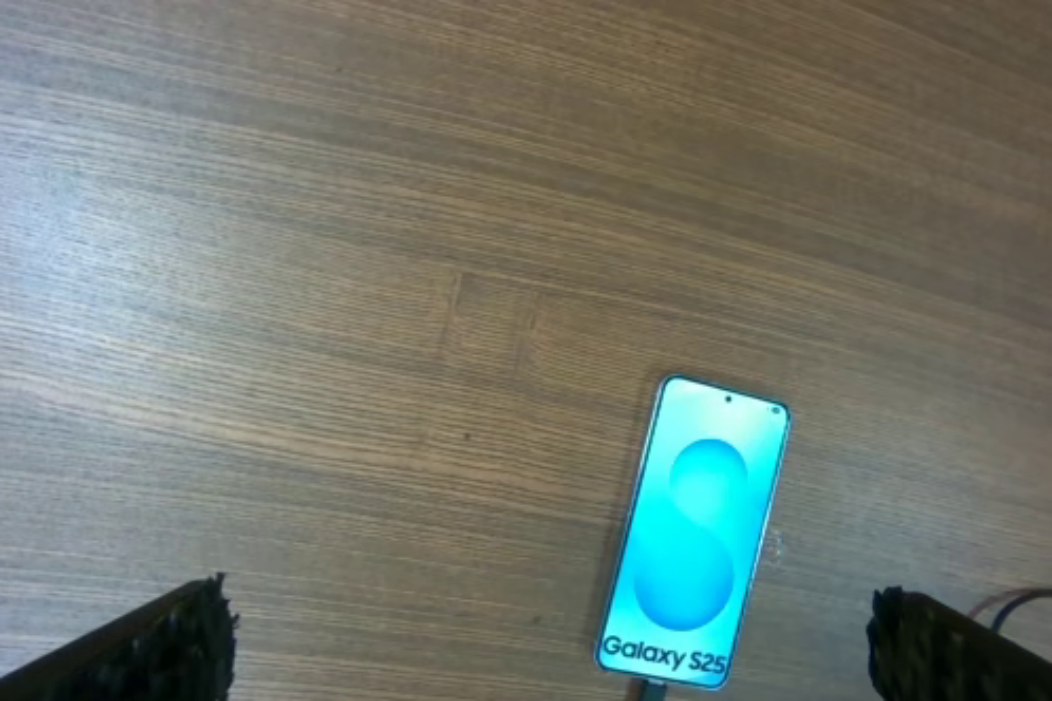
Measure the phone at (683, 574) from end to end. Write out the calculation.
True size ≈ 14.3 cm
Edge pixels: (657, 678), (729, 391)
Size in pixels = sqrt((729 - 657)^2 + (678 - 391)^2) = 296 px
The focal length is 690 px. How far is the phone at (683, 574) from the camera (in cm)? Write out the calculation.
Distance from the camera = focal length * true size / size in pixels = 690 * 14.3 / 296 = 33.3 cm
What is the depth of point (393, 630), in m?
0.313
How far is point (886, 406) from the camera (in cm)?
36.5
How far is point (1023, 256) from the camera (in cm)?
38.2
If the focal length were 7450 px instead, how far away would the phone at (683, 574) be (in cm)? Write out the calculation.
Distance from the camera = focal length * true size / size in pixels = 7450 * 14.3 / 296 = 359.9 cm
